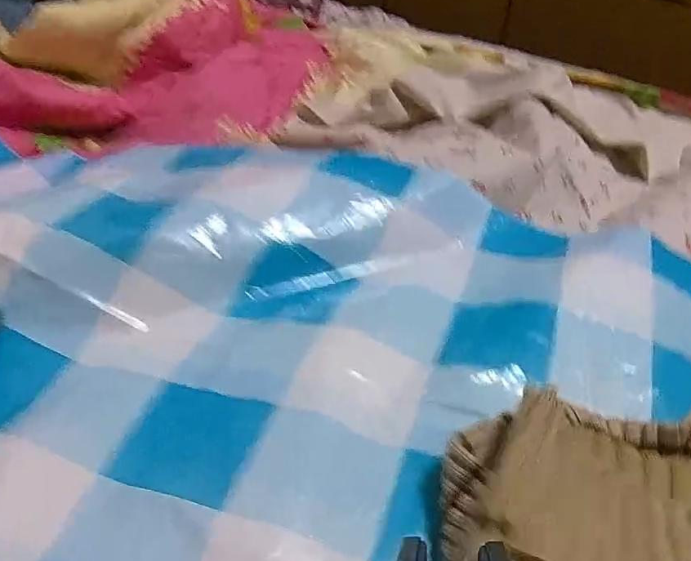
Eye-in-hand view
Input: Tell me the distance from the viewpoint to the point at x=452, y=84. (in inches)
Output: The distance between the lens and the point at x=452, y=84 is 25.4 inches.
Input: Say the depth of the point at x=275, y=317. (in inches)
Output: Seen from the camera, the point at x=275, y=317 lies at a depth of 12.0 inches.
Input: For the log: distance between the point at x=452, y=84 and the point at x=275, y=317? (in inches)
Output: The Euclidean distance from the point at x=452, y=84 to the point at x=275, y=317 measures 17.3 inches.
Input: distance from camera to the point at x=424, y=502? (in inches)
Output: By my estimate, the point at x=424, y=502 is 8.5 inches from the camera.
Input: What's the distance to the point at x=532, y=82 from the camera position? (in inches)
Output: The camera sees the point at x=532, y=82 at a depth of 23.6 inches.
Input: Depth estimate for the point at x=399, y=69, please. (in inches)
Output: From the lens, the point at x=399, y=69 is about 30.9 inches away.
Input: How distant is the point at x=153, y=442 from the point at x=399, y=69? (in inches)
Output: A straight line from the point at x=399, y=69 to the point at x=153, y=442 would be 26.3 inches long.
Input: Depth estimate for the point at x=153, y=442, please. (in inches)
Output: The estimated depth of the point at x=153, y=442 from the camera is 9.2 inches.
